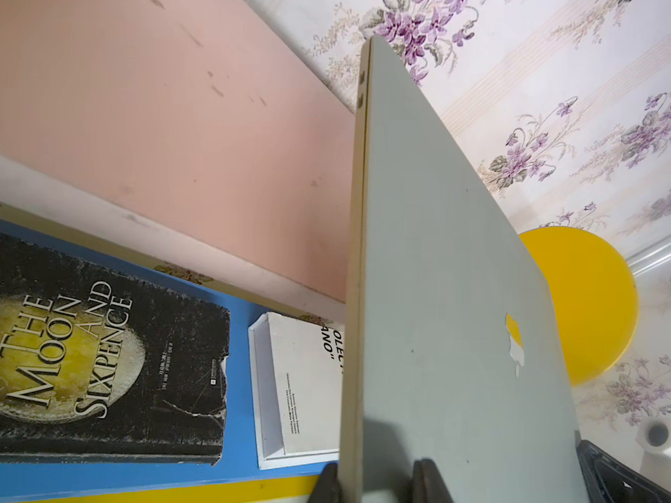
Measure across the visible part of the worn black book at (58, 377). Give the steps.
Actual size ≈ 15.6 cm
Edges: (58, 460), (60, 250)
Size in the image = √((60 − 58)² + (460 − 250)²) = 210 px
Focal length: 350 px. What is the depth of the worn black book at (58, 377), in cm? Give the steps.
Distance from the camera = focal length × actual size / size in the image = 350 × 15.6 / 210 = 26.0 cm
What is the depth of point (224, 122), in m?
0.14
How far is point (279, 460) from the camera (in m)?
0.38
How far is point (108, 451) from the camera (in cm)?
26.2
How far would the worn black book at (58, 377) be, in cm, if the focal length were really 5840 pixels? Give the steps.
Distance from the camera = focal length × actual size / size in the image = 5840 × 15.6 / 210 = 433.8 cm
